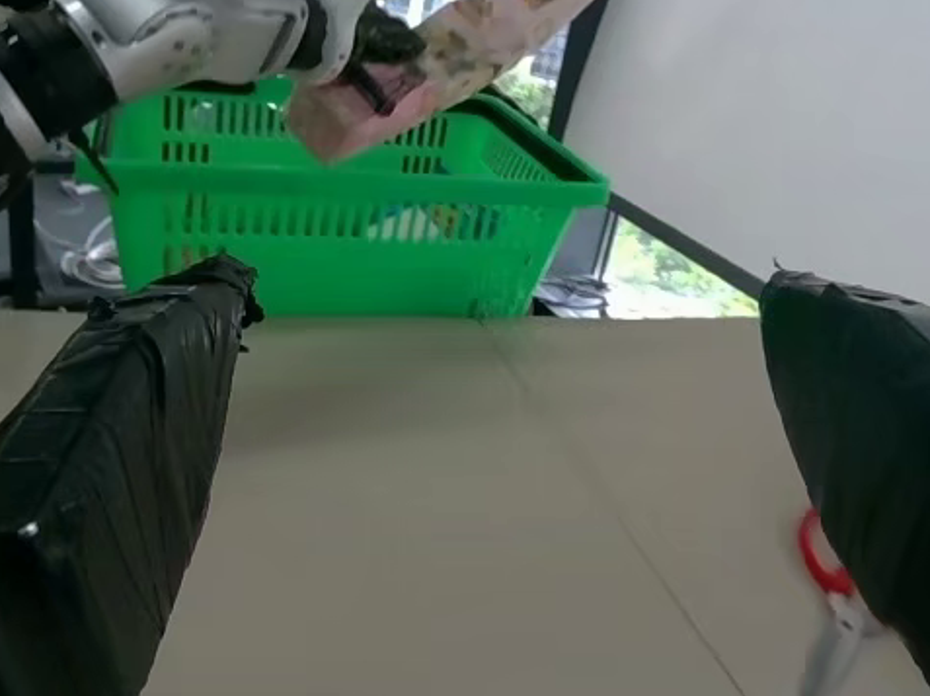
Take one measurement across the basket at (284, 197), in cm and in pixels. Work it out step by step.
Real span ≈ 37.4 cm
Edges: (111, 196), (602, 201)
Span in pixels = √((602 - 111)² + (201 - 196)²) = 491 px
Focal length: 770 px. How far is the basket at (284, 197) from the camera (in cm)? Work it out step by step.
Depth = focal length · real span / span in pixels = 770 · 37.4 / 491 = 58.7 cm
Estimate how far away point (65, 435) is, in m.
0.06
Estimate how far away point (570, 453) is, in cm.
47.3
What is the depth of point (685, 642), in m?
0.35
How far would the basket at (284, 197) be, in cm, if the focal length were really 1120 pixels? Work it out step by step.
Depth = focal length · real span / span in pixels = 1120 · 37.4 / 491 = 85.3 cm
